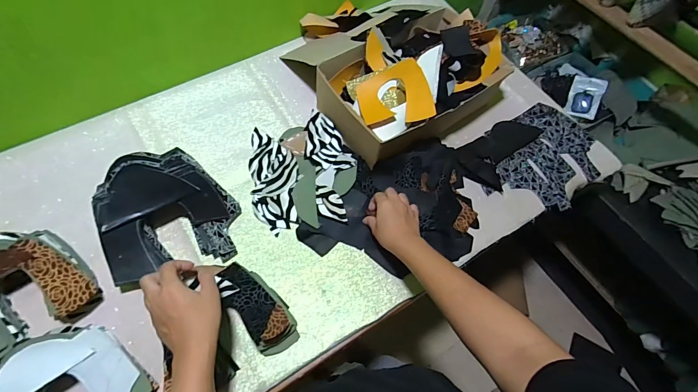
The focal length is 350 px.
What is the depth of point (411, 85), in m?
0.588
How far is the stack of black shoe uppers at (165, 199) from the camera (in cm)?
55.9
